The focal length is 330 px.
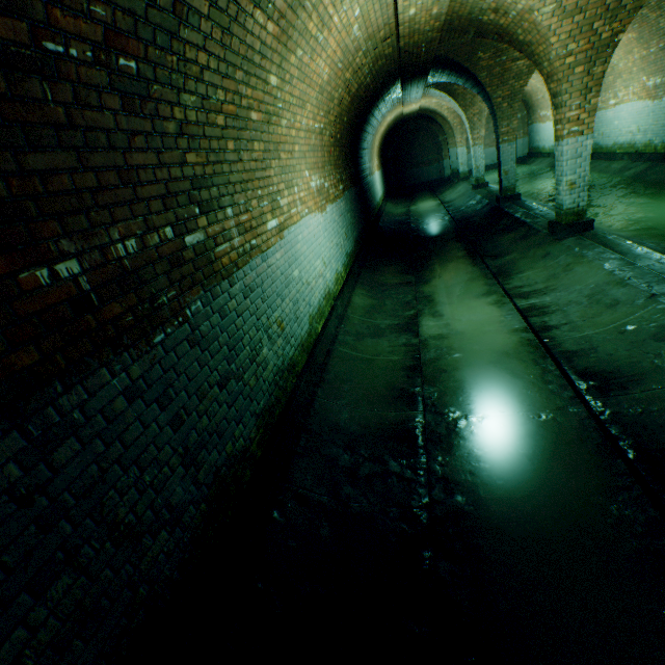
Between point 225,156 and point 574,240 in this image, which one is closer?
point 225,156

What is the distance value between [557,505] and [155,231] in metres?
3.72

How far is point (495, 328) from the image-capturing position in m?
5.38

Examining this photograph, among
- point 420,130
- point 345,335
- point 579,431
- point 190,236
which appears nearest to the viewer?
point 190,236

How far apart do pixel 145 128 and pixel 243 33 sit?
1.48m

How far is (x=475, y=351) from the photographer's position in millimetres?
4957

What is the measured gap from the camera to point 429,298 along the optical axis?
23.3 ft

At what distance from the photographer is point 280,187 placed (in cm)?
438

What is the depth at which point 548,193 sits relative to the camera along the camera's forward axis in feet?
43.0

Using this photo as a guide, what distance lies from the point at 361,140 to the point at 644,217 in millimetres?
8482

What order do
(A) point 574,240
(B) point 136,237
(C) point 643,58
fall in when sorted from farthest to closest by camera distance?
(C) point 643,58
(A) point 574,240
(B) point 136,237

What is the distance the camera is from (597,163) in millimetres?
13891

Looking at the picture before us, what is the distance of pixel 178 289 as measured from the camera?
7.75 ft

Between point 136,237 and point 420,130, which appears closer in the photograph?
point 136,237

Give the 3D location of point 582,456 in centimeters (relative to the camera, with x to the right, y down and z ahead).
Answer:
(230, 114, 306)

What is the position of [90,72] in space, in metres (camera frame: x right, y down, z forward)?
(-1.21, -1.30, 1.66)

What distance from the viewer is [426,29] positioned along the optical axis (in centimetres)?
614

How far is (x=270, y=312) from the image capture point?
374cm

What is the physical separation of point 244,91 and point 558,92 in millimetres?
6082

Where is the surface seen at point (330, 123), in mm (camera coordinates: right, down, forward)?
(-32, -4255, 6758)

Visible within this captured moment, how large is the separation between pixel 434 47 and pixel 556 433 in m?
8.43

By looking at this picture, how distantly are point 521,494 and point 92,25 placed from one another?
4.23 m

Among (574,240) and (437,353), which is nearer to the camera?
(437,353)
